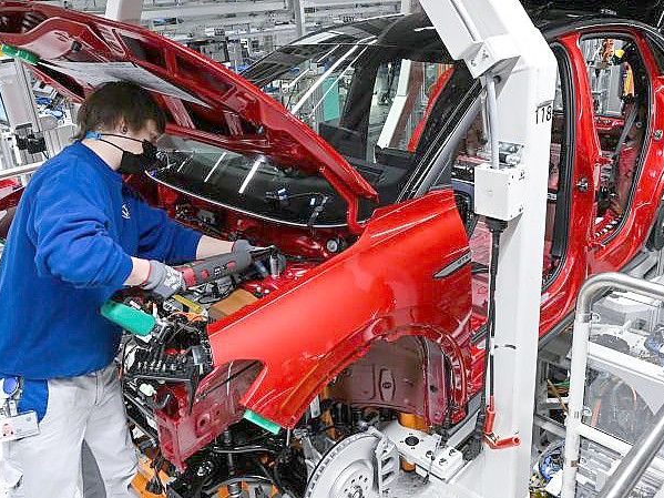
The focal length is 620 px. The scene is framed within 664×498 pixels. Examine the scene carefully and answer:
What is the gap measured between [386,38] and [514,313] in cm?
158

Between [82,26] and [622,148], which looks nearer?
[82,26]

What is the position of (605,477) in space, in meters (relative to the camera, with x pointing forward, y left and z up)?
(2.20, -0.95, -0.79)

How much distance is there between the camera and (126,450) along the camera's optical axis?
243cm

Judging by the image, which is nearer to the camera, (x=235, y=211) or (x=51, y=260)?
(x=51, y=260)

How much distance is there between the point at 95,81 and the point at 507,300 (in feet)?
5.44

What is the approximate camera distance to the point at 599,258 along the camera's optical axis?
3.11 metres

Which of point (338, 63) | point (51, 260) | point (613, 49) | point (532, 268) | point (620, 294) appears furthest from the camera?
point (613, 49)

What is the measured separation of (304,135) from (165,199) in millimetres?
1067

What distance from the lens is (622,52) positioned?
151 inches

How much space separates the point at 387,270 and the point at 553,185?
66.0 inches

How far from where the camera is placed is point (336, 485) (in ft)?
7.33

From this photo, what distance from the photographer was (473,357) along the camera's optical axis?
8.09 feet

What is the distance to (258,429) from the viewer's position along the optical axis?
2.30 metres

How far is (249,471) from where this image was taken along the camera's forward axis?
2291 millimetres

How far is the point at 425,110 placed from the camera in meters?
2.55

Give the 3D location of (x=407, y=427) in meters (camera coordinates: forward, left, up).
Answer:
(2.62, -0.32, -0.75)

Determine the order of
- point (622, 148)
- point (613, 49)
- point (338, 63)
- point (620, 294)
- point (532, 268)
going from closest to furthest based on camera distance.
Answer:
point (532, 268)
point (620, 294)
point (338, 63)
point (622, 148)
point (613, 49)

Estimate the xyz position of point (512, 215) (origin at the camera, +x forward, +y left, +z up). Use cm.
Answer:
(192, -55, 10)

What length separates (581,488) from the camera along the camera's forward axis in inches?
89.5

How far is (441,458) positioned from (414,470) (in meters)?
0.58

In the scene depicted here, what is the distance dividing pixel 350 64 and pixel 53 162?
1.59m

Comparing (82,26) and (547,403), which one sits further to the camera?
(547,403)
